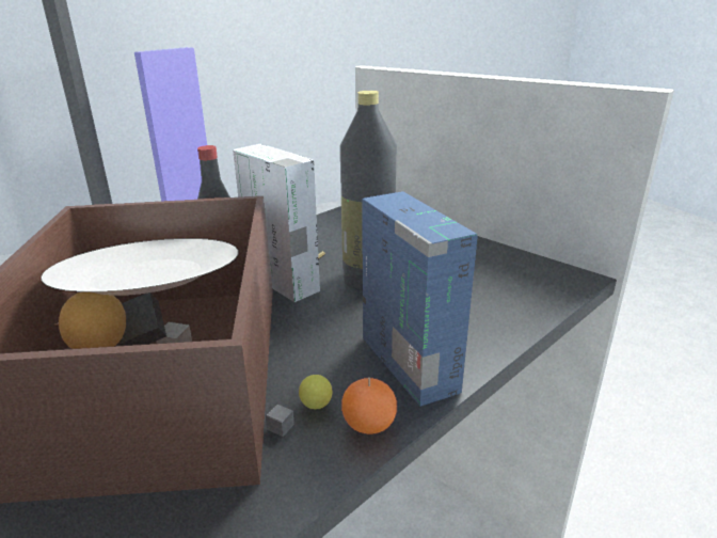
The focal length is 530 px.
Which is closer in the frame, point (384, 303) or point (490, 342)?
point (384, 303)

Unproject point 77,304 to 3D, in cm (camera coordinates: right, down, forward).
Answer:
(-33.5, 4.3, 61.6)

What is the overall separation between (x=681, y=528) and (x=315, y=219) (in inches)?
47.05

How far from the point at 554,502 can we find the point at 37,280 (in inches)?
43.27

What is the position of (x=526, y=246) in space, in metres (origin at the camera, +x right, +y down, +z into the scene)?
(0.314, -0.043, 1.020)

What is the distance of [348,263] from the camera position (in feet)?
2.90

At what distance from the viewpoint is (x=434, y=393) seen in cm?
63.9

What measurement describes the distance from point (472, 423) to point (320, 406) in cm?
76.2

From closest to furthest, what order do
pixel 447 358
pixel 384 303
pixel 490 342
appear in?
pixel 447 358
pixel 384 303
pixel 490 342

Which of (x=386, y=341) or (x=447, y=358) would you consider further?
(x=386, y=341)

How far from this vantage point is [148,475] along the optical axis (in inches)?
20.18

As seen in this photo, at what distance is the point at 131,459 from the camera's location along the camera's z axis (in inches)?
19.73

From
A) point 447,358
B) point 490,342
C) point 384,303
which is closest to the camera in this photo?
point 447,358

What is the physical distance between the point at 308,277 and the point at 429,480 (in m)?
0.84

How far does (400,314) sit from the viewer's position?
635mm

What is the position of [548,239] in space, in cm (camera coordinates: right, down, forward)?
(34.2, -5.3, 98.4)

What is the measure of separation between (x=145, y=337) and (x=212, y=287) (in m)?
0.19

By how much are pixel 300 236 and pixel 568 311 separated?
423 millimetres

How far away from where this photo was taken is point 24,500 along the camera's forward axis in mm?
510

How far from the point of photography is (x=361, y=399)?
57.2cm

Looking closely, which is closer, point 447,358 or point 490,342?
point 447,358

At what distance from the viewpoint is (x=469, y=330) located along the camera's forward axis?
0.78 m

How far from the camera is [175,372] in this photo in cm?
46.2
